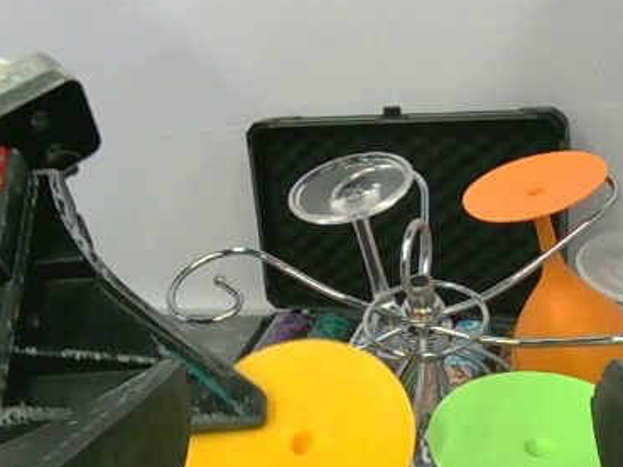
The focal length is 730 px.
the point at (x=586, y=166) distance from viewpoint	14.5 in.
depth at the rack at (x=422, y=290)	12.3 in.
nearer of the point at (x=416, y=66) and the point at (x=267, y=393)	The point at (x=267, y=393).
